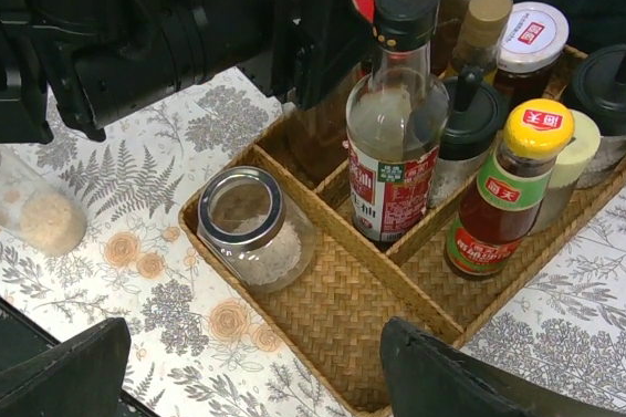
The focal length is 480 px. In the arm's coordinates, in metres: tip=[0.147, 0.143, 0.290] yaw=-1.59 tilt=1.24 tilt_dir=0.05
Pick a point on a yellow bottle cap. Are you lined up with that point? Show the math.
Yellow bottle cap: at (541, 124)
Spot straight below the gripper: (328, 402)
Gap right in the picture ≈ 0.136 m
Gap up in the picture ≈ 0.124 m
Picture right, in the arm's axes = (cos(yaw), sin(yaw)) = (cos(-1.59), sin(-1.59)) = (-0.019, -1.000)
Picture up, in the arm's axes = (-sin(yaw), cos(yaw)) = (1.000, -0.019)
Move = gap right * picture right + gap up * picture up = 0.136 * (-0.019, -1.000) + 0.124 * (1.000, -0.019) = (0.121, -0.138) m
Goal = tip + move = (0.147, 0.143) + (0.121, -0.138) = (0.268, 0.005) m
Length of the move = sqrt(0.121^2 + (-0.138)^2) = 0.184 m
Lined up (within 0.02 m)? 0.184 >= 0.02, so no
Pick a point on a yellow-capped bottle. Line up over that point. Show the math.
Yellow-capped bottle: at (502, 200)
Spot straight below the gripper: (328, 402)
Gap right in the picture ≈ 0.127 m
Gap up in the picture ≈ 0.108 m
Picture right, in the arm's axes = (cos(yaw), sin(yaw)) = (cos(-1.59), sin(-1.59)) = (-0.019, -1.000)
Picture up, in the arm's axes = (-sin(yaw), cos(yaw)) = (1.000, -0.019)
Move = gap right * picture right + gap up * picture up = 0.127 * (-0.019, -1.000) + 0.108 * (1.000, -0.019) = (0.106, -0.129) m
Goal = tip + move = (0.147, 0.143) + (0.106, -0.129) = (0.253, 0.014) m
Length of the move = sqrt(0.106^2 + (-0.129)^2) = 0.167 m
Lined up before the move (within 0.02 m)? 0.167 >= 0.02, so no
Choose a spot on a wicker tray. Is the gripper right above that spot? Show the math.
Wicker tray: at (330, 312)
Spot straight below the gripper: (328, 402)
Gap right in the picture ≈ 0.006 m
Gap up in the picture ≈ 0.079 m
Picture right, in the arm's axes = (cos(yaw), sin(yaw)) = (cos(-1.59), sin(-1.59)) = (-0.019, -1.000)
Picture up, in the arm's axes = (-sin(yaw), cos(yaw)) = (1.000, -0.019)
Move = gap right * picture right + gap up * picture up = 0.006 * (-0.019, -1.000) + 0.079 * (1.000, -0.019) = (0.079, -0.008) m
Goal = tip + move = (0.147, 0.143) + (0.079, -0.008) = (0.226, 0.135) m
Length of the move = sqrt(0.079^2 + (-0.008)^2) = 0.079 m
Lined up (within 0.02 m)? 0.079 >= 0.02, so no
